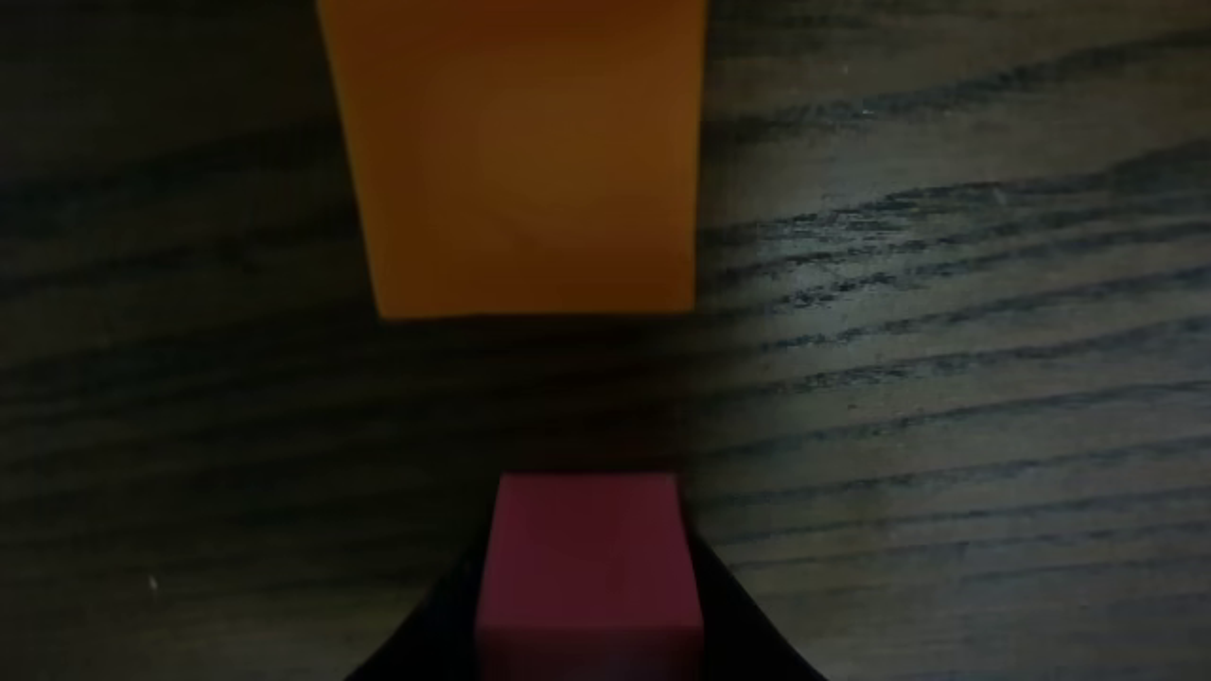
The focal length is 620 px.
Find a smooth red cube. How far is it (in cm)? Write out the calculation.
Pixel: (591, 615)
Edge pixels: (485, 576), (693, 576)
Apparent span = 693 - 485 = 208 px
Physical span ≈ 2.5 cm
Distance from the camera = focal length · physical span / apparent span = 620 · 2.5 / 208 = 7.5 cm
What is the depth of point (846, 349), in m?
0.081
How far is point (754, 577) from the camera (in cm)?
10.0
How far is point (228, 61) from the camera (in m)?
0.065
